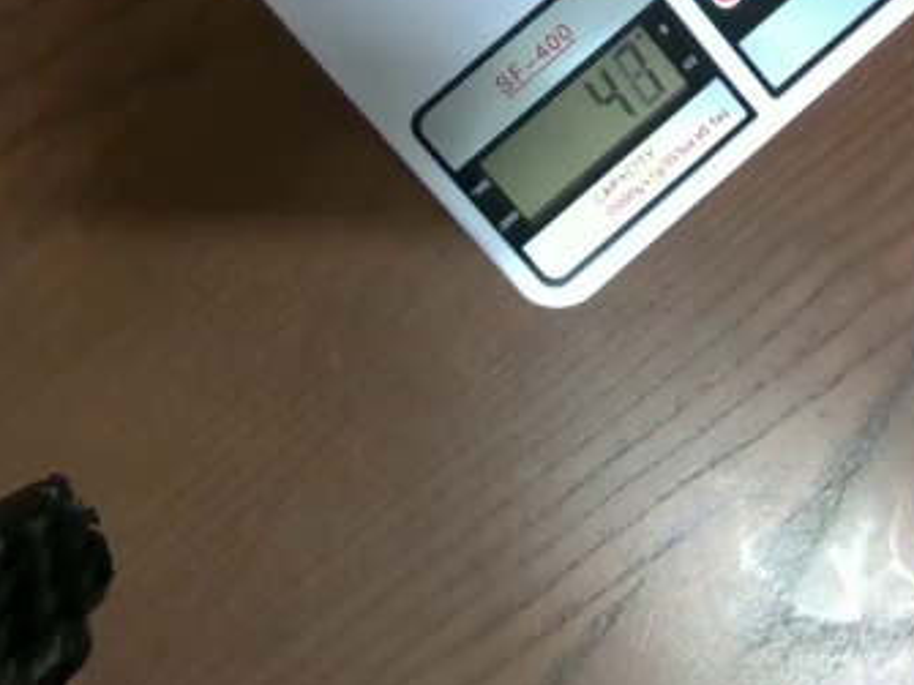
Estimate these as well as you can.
From the wrist cam's point of view, where is the display seen at (590, 110) relative to the gripper's aim, horizontally and vertically? Answer: 16 millimetres to the right and 4 millimetres up to line up with the display seen at (590, 110).
Tool tip moves 200 millimetres along its heading. Still short of the display seen at (590, 110) afterwards? Answer: Nope.
